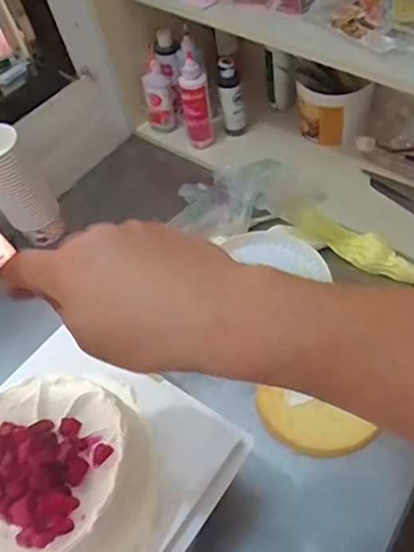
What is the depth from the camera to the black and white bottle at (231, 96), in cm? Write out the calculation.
Opposite edges: (224, 56), (237, 135)
Real size parallel to the image plane ≈ 15.3 cm
Size in the image = √((237 − 224)² + (135 − 56)²) = 80 px
Focal length ≈ 510 px
Depth = focal length × real size / size in the image = 510 × 15.3 / 80 = 97.5 cm
